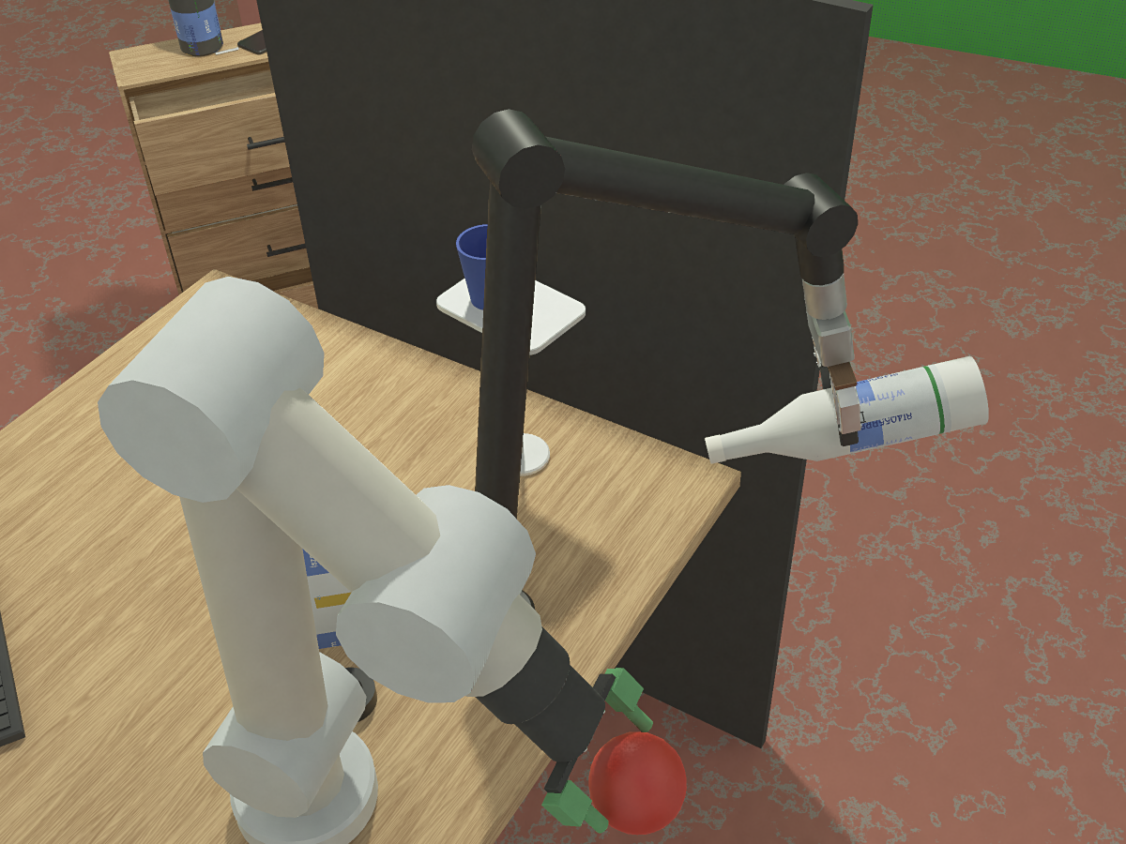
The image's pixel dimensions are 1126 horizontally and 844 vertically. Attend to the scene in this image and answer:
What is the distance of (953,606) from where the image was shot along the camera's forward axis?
2.52 meters

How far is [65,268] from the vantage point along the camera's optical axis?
344.3 centimetres

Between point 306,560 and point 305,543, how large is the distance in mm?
425

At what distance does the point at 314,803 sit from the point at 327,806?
18 mm

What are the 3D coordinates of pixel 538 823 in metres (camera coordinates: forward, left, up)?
(2.197, 0.043, -0.697)

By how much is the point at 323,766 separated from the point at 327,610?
0.776ft

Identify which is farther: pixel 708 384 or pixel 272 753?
pixel 708 384

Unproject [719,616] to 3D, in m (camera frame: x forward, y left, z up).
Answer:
(2.118, -0.261, -0.325)

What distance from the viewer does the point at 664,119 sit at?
1.56 meters

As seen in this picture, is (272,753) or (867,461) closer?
(272,753)

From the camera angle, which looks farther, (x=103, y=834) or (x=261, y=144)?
(x=261, y=144)

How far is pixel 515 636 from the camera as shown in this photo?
90.5 cm

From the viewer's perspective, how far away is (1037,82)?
13.257ft

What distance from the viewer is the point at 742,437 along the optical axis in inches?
55.25

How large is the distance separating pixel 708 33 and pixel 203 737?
3.122 ft

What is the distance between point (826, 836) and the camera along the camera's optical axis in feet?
7.11

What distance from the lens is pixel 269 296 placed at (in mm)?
866
